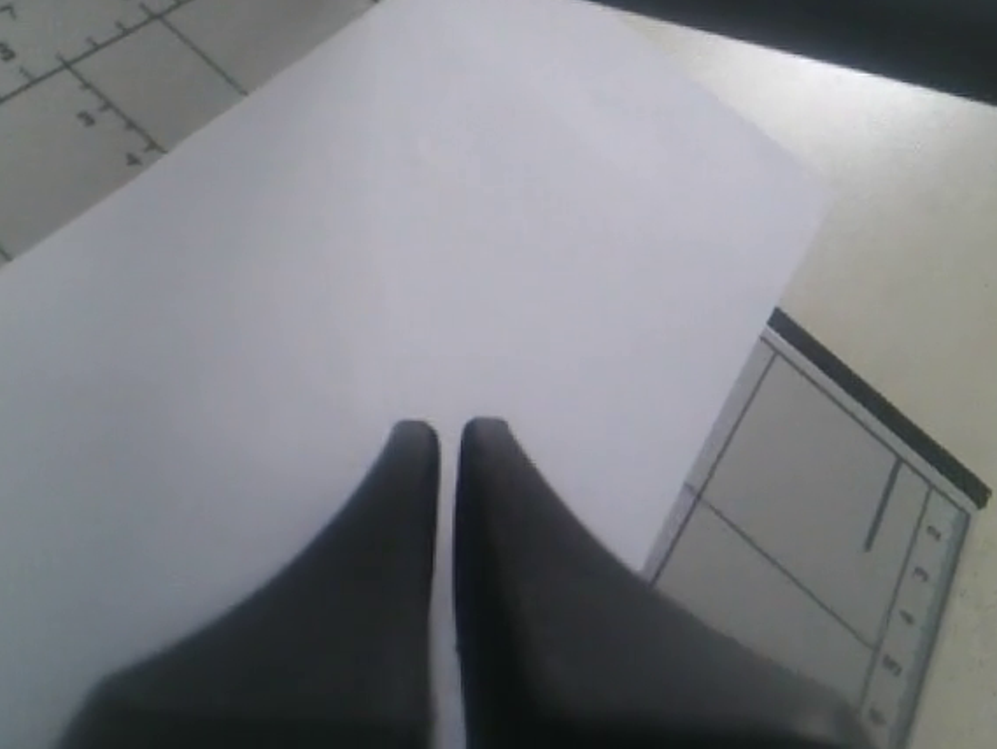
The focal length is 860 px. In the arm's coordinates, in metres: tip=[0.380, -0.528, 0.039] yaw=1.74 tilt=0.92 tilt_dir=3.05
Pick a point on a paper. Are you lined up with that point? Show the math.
Paper: at (479, 209)
Where the gripper would land if it went straight down: (436, 547)
Gap right in the image ≈ 0.007 m
Gap up in the image ≈ 0.067 m
Image right, in the arm's axes = (cos(yaw), sin(yaw)) = (cos(1.74), sin(1.74)) = (-0.168, 0.986)
Image up, in the arm's axes = (-sin(yaw), cos(yaw)) = (-0.986, -0.168)
Move = gap right * image right + gap up * image up = 0.007 * (-0.168, 0.986) + 0.067 * (-0.986, -0.168) = (-0.067, -0.004) m
Goal = tip + move = (0.380, -0.528) + (-0.067, -0.004) = (0.313, -0.532) m
Length of the move = sqrt((-0.067)^2 + (-0.004)^2) = 0.067 m
Lined up (within 0.02 m)? 0.067 >= 0.02, so no
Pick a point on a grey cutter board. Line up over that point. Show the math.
Grey cutter board: at (58, 78)
Where the gripper would land if it went straight down: (436, 547)
Gap right in the image ≈ -0.070 m
Gap up in the image ≈ 0.075 m
Image right, in the arm's axes = (cos(yaw), sin(yaw)) = (cos(1.74), sin(1.74)) = (-0.168, 0.986)
Image up, in the arm's axes = (-sin(yaw), cos(yaw)) = (-0.986, -0.168)
Move = gap right * image right + gap up * image up = -0.070 * (-0.168, 0.986) + 0.075 * (-0.986, -0.168) = (-0.062, -0.082) m
Goal = tip + move = (0.380, -0.528) + (-0.062, -0.082) = (0.318, -0.610) m
Length of the move = sqrt((-0.062)^2 + (-0.082)^2) = 0.103 m
Already lined up (within 0.02 m)? 0.103 >= 0.02, so no
